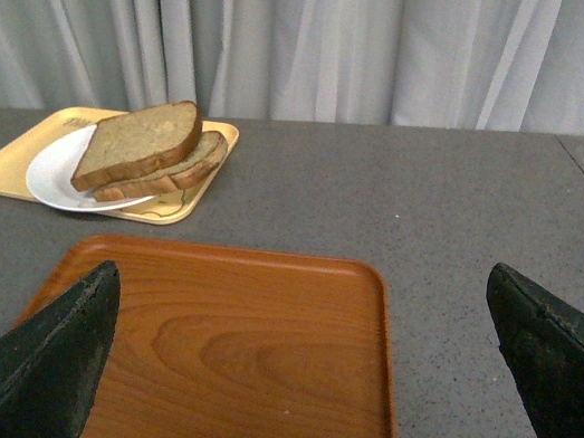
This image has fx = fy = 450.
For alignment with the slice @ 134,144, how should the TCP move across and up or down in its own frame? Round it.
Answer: You'd move 0.15 m left and 0.15 m down.
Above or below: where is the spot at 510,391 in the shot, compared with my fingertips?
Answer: The spot at 510,391 appears below the fingertips in the shot.
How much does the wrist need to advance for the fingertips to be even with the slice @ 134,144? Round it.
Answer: Something like 0.36 m.
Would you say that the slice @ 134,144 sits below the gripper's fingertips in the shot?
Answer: No.
